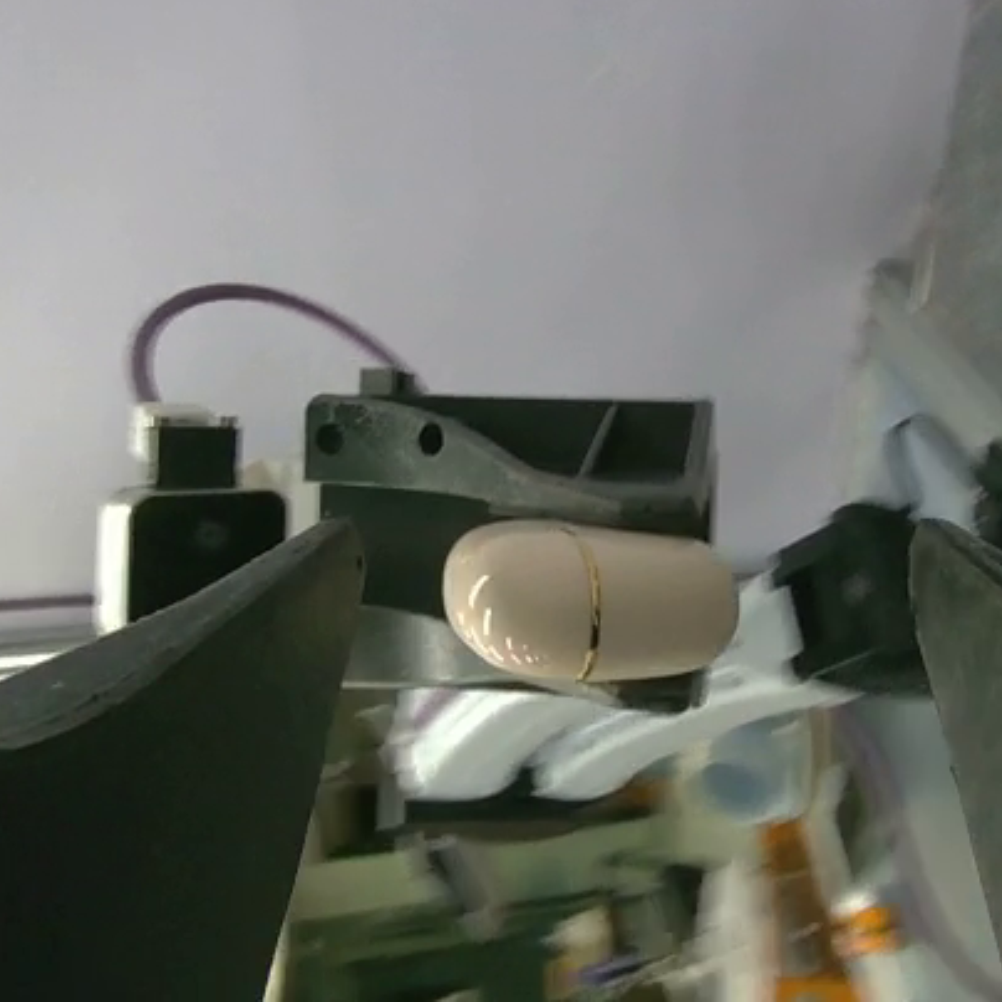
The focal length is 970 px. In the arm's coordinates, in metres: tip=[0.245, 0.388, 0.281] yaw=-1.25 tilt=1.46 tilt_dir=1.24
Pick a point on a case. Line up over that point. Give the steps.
Case: pixel (591, 603)
Where the gripper would land: (635, 543)
Offset right in the picture ≈ 0.004 m
Offset up in the picture ≈ -0.007 m
Picture right, in the arm's axes = (cos(yaw), sin(yaw)) = (cos(-1.25), sin(-1.25)) = (0.315, -0.949)
Picture up, in the arm's axes = (-sin(yaw), cos(yaw)) = (0.949, 0.315)
Move = offset right · picture right + offset up · picture up = 0.004 · (0.315, -0.949) + (-0.007) · (0.949, 0.315) = (-0.005, -0.006) m
New position = tip + move = (0.245, 0.388) + (-0.005, -0.006) = (0.240, 0.382) m
Distance to move = √((-0.005)² + (-0.006)²) = 0.008 m
Lined up before the move (within 0.02 m)? 0.008 < 0.02, so yes
